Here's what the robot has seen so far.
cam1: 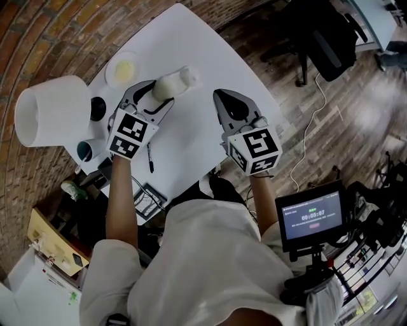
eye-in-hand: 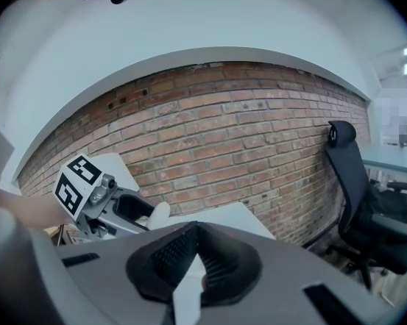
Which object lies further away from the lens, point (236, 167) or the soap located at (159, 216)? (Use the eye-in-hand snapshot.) point (236, 167)
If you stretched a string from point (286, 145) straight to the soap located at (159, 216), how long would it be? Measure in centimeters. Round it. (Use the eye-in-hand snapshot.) 64
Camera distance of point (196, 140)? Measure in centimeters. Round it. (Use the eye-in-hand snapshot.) 47
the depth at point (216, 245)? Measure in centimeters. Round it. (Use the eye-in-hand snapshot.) 6
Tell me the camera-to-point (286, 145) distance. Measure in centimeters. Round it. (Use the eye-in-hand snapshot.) 50
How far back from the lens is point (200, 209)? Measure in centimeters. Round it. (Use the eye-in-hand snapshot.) 50
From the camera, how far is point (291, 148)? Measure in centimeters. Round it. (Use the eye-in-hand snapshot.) 51
